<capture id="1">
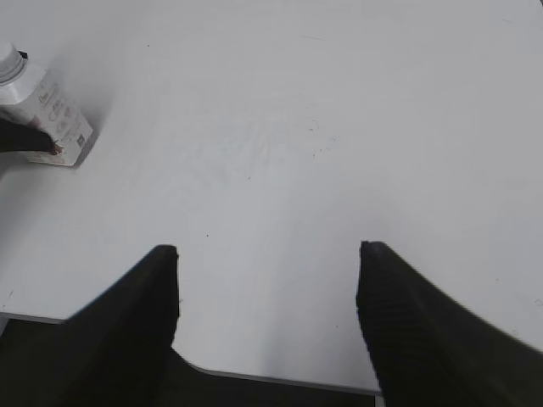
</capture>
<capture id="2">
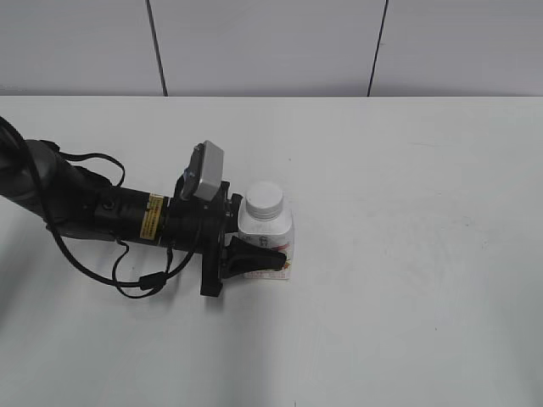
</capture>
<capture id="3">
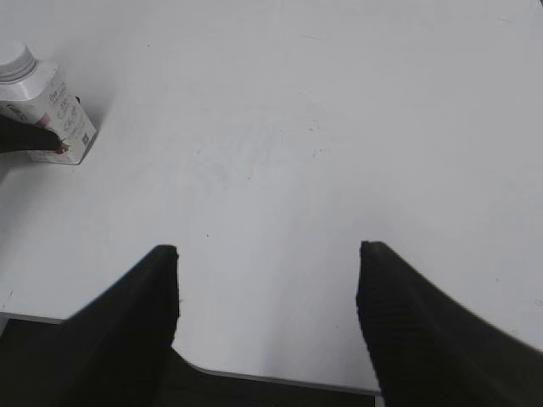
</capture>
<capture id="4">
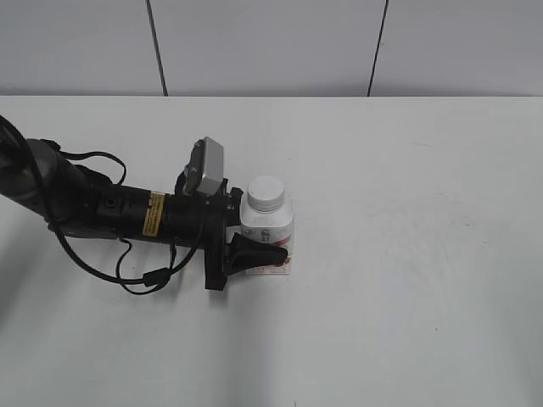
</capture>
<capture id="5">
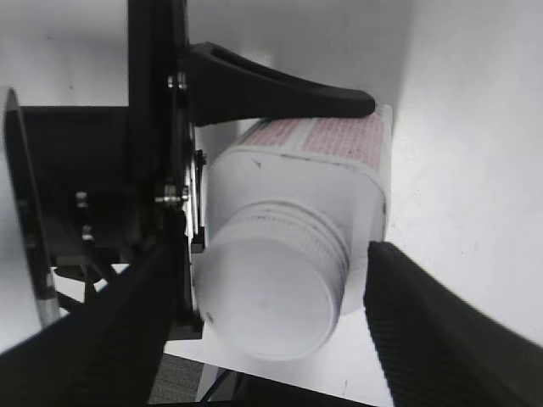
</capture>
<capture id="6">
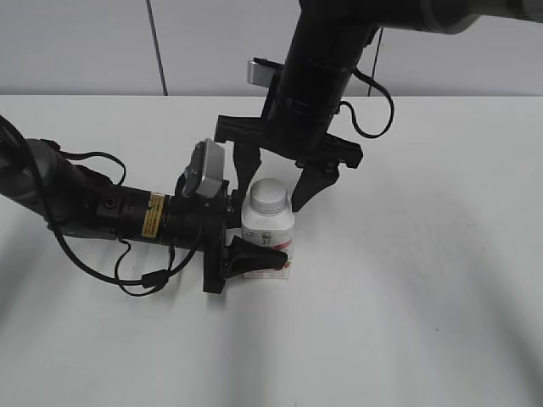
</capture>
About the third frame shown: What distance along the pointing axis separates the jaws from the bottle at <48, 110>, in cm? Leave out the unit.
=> 29.6
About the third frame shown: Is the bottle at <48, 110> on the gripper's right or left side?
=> left
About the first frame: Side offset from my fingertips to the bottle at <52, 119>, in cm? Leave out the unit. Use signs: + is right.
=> -20.5
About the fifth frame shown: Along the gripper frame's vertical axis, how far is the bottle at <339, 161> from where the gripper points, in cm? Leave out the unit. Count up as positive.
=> 3.1
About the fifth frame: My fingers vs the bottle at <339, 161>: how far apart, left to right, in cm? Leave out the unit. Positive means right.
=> 2.0
